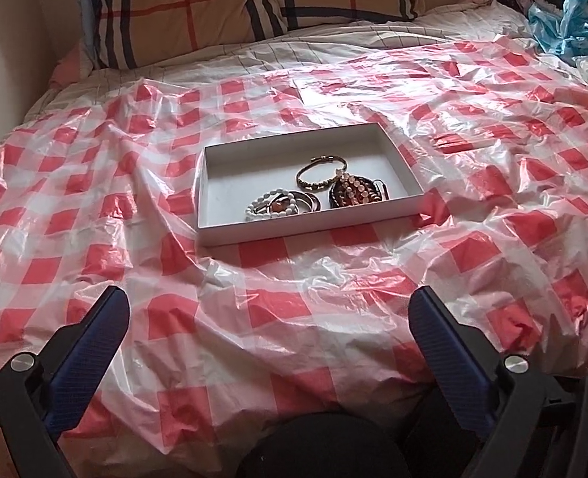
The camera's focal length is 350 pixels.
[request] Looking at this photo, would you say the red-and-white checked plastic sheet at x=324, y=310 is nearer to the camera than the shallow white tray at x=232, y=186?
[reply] Yes
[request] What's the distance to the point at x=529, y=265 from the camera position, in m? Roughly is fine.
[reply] 0.32 m
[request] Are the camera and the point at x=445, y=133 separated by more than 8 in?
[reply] Yes
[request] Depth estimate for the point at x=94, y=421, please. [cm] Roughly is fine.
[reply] 26 cm
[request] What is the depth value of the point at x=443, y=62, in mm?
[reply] 769 mm
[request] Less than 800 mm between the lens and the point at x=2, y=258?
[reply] Yes
